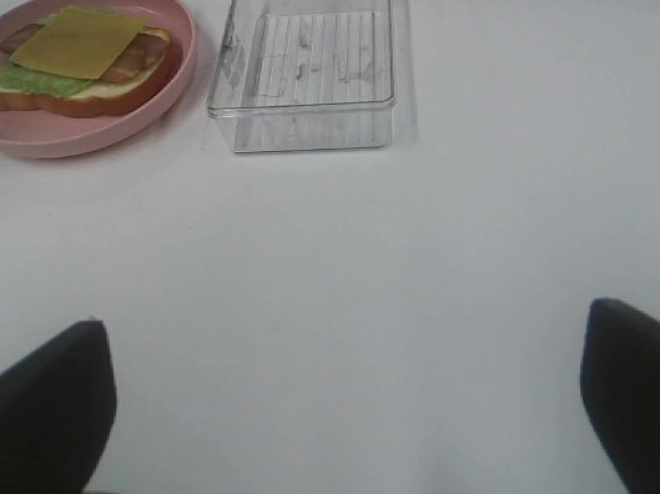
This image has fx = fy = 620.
Compared with the fingertips, the bread slice located at (102, 99) sits off to the side by 17.3 cm to the left.
The bread slice located at (102, 99) sits 48.6 cm from the camera.
